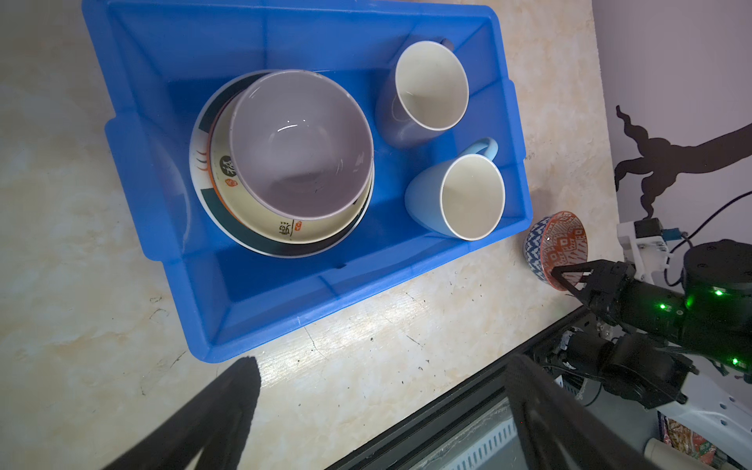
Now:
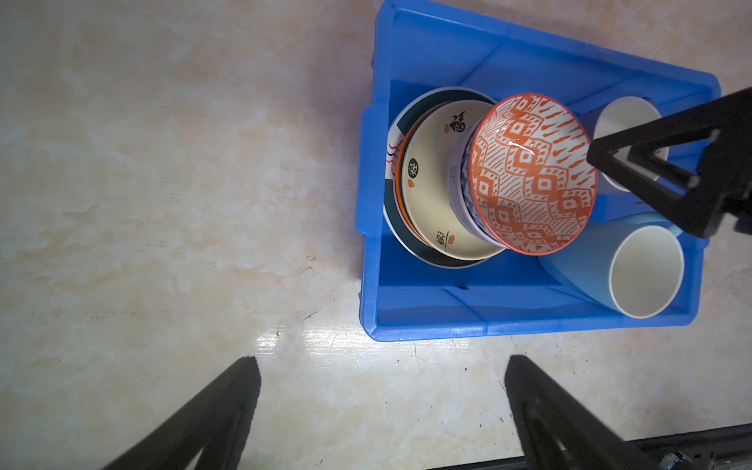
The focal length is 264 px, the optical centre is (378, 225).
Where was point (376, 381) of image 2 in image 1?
[281, 389]
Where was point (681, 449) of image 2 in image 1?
[574, 324]
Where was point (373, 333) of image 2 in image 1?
[207, 356]
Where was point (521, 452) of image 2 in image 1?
[447, 388]
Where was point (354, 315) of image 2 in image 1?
hidden
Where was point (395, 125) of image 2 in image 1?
[197, 128]
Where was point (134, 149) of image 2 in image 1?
out of view
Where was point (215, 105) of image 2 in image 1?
out of view
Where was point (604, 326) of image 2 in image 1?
[456, 255]
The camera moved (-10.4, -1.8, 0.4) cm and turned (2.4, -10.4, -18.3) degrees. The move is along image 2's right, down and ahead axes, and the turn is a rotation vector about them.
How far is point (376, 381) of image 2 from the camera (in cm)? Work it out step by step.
In image 1: (281, 389)
Lens distortion: small, but non-square pixels can throw off triangulation
Estimated depth ≈ 30.8 cm
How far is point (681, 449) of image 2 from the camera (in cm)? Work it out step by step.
In image 1: (574, 324)
Lens distortion: small, but non-square pixels can throw off triangulation
Estimated depth ≈ 41.9 cm
